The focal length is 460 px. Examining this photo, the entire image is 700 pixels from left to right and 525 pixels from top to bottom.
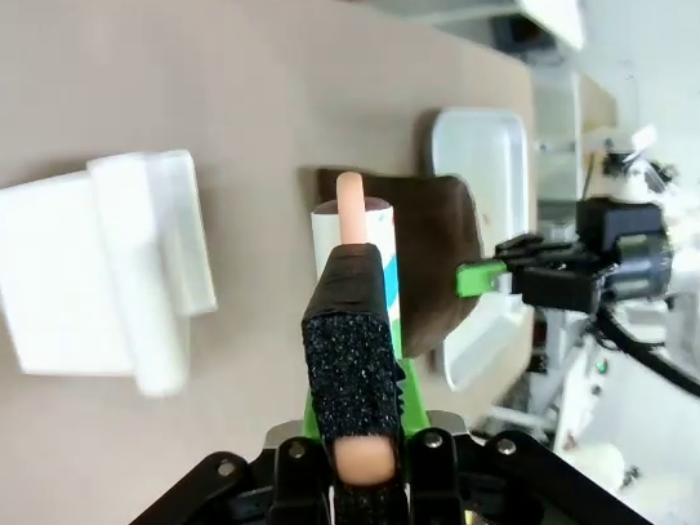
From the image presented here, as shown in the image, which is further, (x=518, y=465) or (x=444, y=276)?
(x=444, y=276)

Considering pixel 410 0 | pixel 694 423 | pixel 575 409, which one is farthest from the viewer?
pixel 694 423

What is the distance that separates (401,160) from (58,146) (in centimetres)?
35.2

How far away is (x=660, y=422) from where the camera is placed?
10.127ft

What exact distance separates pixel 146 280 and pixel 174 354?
0.123ft

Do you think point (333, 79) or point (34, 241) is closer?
point (34, 241)

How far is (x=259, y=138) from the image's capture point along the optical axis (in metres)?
0.343

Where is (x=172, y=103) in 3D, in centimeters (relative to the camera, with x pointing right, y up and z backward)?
(-11.7, 10.6, -28.2)

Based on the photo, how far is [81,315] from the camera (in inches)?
7.97

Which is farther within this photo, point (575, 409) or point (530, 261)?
point (575, 409)

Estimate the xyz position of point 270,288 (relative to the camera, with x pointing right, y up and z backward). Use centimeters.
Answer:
(-6.4, -2.0, -36.7)

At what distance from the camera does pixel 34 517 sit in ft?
0.716

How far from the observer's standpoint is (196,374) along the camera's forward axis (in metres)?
0.318

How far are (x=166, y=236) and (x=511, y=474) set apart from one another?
6.89 inches

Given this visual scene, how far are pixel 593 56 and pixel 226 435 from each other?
386.3 cm

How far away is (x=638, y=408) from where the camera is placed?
3214mm

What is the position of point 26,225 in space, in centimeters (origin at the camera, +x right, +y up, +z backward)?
(-16.2, 2.0, -19.4)

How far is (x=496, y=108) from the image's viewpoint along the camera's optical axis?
0.696 m

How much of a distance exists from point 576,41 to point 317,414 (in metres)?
1.494

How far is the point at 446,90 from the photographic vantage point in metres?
0.563

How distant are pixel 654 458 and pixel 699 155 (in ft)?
8.190

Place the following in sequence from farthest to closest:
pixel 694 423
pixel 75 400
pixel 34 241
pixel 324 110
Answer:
pixel 694 423 > pixel 324 110 > pixel 75 400 > pixel 34 241

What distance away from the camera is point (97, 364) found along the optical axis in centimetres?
20.9
